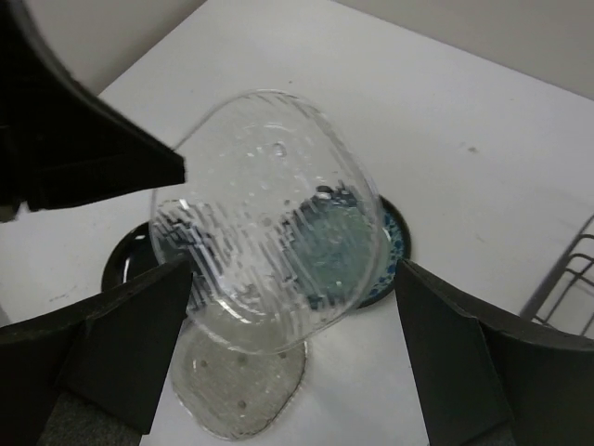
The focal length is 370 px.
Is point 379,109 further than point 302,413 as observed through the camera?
Yes

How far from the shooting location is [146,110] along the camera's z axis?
1.958 ft

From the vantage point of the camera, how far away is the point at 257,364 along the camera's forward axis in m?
0.40

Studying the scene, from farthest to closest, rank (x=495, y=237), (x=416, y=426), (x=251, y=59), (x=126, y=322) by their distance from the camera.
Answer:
(x=251, y=59) → (x=495, y=237) → (x=416, y=426) → (x=126, y=322)

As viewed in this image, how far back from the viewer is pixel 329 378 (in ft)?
1.24

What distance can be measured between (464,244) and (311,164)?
0.29m

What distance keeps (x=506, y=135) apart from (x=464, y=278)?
199 millimetres

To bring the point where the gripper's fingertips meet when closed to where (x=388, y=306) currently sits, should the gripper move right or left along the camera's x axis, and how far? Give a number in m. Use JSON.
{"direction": "right", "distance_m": 0.097}

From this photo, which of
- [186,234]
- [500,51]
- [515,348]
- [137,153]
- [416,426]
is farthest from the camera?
[500,51]

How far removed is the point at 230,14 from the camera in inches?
26.12

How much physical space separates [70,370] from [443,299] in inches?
3.53

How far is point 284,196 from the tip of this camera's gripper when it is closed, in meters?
0.06

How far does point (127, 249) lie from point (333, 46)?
17.06 inches

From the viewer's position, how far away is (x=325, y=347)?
39.1 cm

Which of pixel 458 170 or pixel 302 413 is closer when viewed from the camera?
pixel 302 413

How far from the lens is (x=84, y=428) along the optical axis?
0.266 feet

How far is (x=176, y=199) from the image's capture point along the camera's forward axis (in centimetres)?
24.2

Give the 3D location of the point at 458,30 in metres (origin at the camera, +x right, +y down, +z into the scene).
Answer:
(0.216, -0.266, 0.505)

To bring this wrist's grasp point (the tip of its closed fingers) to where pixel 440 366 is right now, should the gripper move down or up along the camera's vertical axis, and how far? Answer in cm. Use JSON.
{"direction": "down", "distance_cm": 2.1}

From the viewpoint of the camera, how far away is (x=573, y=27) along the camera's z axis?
408mm

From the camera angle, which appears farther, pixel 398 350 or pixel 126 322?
pixel 398 350

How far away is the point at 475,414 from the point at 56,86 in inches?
8.43

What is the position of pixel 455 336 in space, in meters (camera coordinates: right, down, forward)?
(0.037, 0.029, 0.089)

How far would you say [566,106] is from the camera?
45.9 centimetres

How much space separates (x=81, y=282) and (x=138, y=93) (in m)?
0.33

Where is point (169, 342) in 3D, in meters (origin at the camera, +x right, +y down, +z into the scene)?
(-0.048, 0.043, 0.128)

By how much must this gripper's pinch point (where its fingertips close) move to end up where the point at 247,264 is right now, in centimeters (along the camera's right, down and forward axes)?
(-2.7, 0.6, 6.0)
